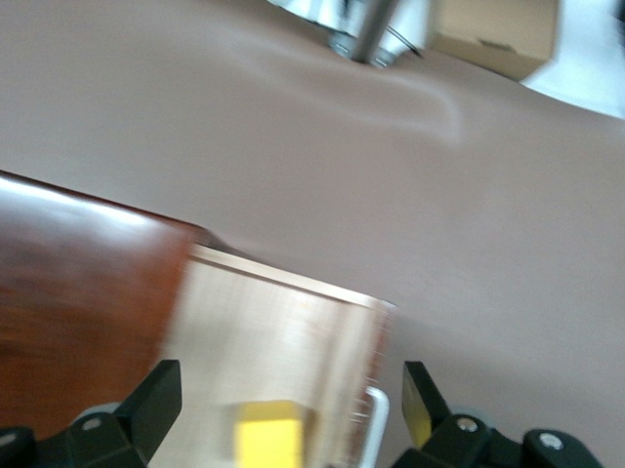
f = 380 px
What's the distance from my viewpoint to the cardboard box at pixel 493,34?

About 52.2 centimeters.

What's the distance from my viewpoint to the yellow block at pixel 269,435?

About 31.6 centimeters.

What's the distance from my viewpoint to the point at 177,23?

About 50.5 centimeters.

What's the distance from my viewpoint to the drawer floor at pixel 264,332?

About 36.1 centimeters.

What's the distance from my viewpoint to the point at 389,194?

About 51.8 centimeters.

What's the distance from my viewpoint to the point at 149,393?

About 12.5 centimeters.

